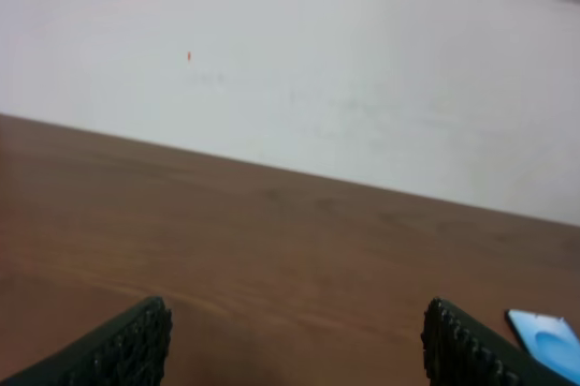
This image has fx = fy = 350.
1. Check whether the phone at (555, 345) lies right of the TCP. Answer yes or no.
Yes.
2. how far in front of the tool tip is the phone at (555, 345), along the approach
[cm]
Roughly 20 cm.
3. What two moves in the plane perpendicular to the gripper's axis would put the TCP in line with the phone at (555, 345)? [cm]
Right: 28 cm / down: 25 cm.
